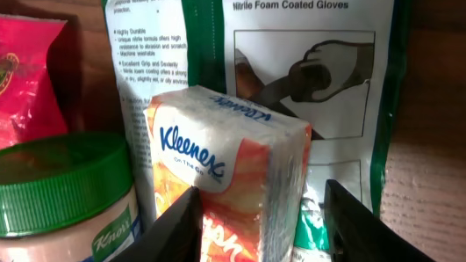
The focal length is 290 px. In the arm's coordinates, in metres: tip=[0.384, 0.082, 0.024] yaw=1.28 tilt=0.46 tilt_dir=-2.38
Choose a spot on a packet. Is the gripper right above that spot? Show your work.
Packet: pixel (19, 116)
Going straight down, the gripper lands at: (255, 208)
Error right in the image: about -0.138 m
Error up in the image: about 0.015 m
Image right, in the arm's axes = (cos(yaw), sin(yaw)) = (cos(1.28), sin(1.28)) = (0.287, 0.958)
Image up, in the arm's axes = (-sin(yaw), cos(yaw)) = (-0.958, 0.287)
Move = error right * image right + error up * image up = -0.138 * (0.287, 0.958) + 0.015 * (-0.958, 0.287) = (-0.054, -0.128) m
Target = tip + move = (0.384, 0.082) + (-0.054, -0.128) = (0.330, -0.046) m
Distance to move = sqrt((-0.054)^2 + (-0.128)^2) = 0.139 m
Lined up (within 0.02 m)? 0.139 >= 0.02, so no
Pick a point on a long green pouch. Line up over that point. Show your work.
Long green pouch: pixel (297, 9)
Going straight down, the gripper lands at: (255, 208)
Error right in the image: about 0.007 m
Error up in the image: about 0.065 m
Image right, in the arm's axes = (cos(yaw), sin(yaw)) = (cos(1.28), sin(1.28)) = (0.287, 0.958)
Image up, in the arm's axes = (-sin(yaw), cos(yaw)) = (-0.958, 0.287)
Move = error right * image right + error up * image up = 0.007 * (0.287, 0.958) + 0.065 * (-0.958, 0.287) = (-0.060, 0.025) m
Target = tip + move = (0.384, 0.082) + (-0.060, 0.025) = (0.324, 0.107) m
Distance to move = sqrt((-0.060)^2 + 0.025^2) = 0.065 m
Lined up before the move (within 0.02 m)? 0.065 >= 0.02, so no
